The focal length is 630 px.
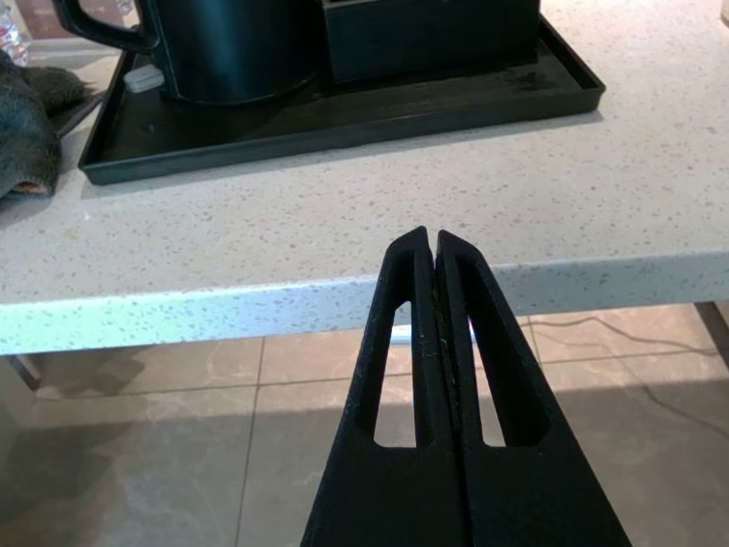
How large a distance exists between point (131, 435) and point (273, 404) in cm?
30.1

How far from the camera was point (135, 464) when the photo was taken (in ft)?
4.14

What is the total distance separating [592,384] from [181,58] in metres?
1.07

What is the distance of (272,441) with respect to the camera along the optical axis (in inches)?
50.10

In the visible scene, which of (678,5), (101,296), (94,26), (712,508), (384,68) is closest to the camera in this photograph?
(101,296)

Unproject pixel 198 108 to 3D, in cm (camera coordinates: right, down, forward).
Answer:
(-12.9, -12.7, 48.7)

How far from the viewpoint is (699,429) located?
1.17 metres

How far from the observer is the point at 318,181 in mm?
408

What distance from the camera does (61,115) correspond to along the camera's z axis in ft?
1.62

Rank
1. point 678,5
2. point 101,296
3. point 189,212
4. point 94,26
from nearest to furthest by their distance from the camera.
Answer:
point 101,296
point 189,212
point 94,26
point 678,5

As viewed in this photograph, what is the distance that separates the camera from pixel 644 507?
1.08 m

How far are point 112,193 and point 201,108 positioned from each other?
108 mm

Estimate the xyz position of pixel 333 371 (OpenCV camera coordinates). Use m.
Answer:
(-0.072, 0.214, 1.384)

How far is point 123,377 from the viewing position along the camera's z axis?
56.22 inches

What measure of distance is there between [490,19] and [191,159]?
0.25 metres

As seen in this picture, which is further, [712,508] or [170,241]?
[712,508]

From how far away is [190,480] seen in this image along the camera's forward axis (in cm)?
122.5

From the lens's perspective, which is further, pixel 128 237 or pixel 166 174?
pixel 166 174

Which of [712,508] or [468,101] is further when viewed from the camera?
[712,508]

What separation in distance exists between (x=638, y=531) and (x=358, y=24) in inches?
38.61

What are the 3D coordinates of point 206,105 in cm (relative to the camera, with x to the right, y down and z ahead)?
(-12.2, -12.9, 48.5)

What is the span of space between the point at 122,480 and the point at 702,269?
3.924 ft

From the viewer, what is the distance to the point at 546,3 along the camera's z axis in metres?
0.58
